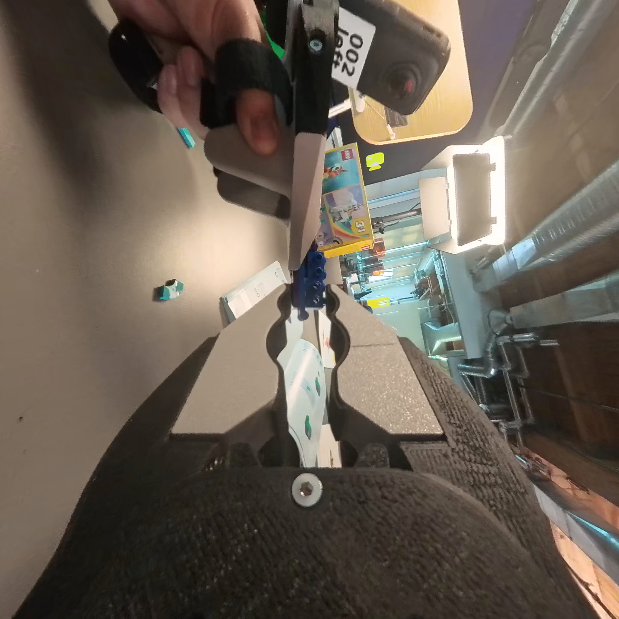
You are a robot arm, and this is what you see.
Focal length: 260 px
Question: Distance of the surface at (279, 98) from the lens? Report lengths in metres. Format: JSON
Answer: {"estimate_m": 0.124}

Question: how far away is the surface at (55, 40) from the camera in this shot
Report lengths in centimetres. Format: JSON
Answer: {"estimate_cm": 12.0}

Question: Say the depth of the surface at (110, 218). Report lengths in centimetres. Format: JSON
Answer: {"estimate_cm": 13.2}

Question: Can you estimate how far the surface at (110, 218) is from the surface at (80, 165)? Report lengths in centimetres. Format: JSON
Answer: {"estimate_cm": 2.4}

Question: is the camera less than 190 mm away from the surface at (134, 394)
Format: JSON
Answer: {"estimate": true}

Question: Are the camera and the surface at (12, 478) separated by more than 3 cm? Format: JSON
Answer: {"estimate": true}

